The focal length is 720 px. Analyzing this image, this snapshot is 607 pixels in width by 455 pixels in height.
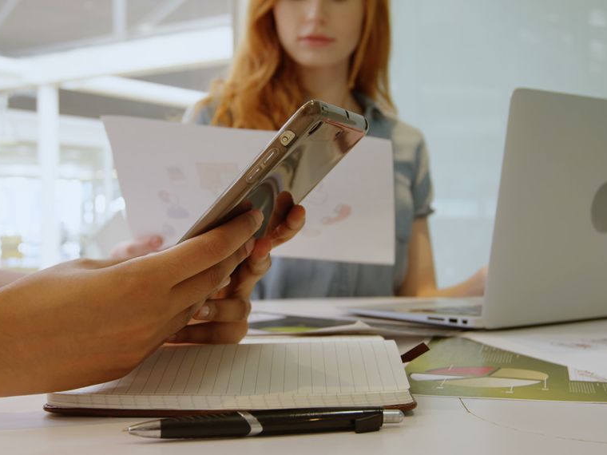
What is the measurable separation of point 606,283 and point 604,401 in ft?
1.58

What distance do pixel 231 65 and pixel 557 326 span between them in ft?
3.47

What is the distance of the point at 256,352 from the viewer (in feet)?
1.96

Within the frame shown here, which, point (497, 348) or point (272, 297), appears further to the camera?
point (272, 297)

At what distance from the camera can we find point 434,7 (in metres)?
2.88

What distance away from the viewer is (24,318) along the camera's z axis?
0.43 meters

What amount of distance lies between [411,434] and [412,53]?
2657 mm

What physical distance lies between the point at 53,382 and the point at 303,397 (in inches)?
6.4

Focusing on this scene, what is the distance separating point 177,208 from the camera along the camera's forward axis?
1.04 m

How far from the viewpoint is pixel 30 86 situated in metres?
2.93

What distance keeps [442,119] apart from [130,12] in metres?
1.32

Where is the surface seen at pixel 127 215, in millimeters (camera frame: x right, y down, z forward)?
(-260, -17, 1060)

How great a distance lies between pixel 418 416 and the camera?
0.49 meters

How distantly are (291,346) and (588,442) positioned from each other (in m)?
0.26

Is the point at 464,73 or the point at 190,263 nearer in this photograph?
the point at 190,263

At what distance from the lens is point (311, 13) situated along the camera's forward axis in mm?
1434

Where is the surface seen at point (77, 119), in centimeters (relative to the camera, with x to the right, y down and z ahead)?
(-100, -48, 318)

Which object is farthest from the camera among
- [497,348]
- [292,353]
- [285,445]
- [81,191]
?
[81,191]

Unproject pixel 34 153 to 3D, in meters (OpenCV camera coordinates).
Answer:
(-1.14, -0.31, 3.04)

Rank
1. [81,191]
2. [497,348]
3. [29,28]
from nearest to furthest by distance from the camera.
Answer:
1. [497,348]
2. [29,28]
3. [81,191]

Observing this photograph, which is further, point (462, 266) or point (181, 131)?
point (462, 266)

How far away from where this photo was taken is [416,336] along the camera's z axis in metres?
0.87

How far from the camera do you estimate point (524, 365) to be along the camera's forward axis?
2.20 feet
